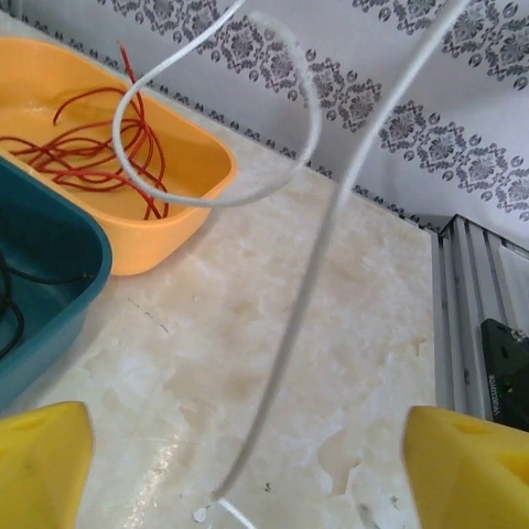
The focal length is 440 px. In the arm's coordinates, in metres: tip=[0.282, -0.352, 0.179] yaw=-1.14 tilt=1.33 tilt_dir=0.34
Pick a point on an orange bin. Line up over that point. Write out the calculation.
Orange bin: at (202, 182)
Spot straight below the gripper: below the image
Offset right in the image ≈ 0.000 m
Offset up in the image ≈ 0.302 m
Image right, in the arm's axes = (cos(yaw), sin(yaw)) = (cos(-1.14), sin(-1.14)) = (0.418, -0.909)
Image up, in the arm's axes = (-sin(yaw), cos(yaw)) = (0.909, 0.418)
Move = offset right × image right + offset up × image up = 0.000 × (0.418, -0.909) + 0.302 × (0.909, 0.418) = (0.275, 0.126) m
Goal = tip + move = (0.282, -0.352) + (0.275, 0.126) = (0.557, -0.226) m
Length of the move = √(0.275² + 0.126²) = 0.302 m
Already lined up (within 0.02 m)? 0.302 ≥ 0.02, so no
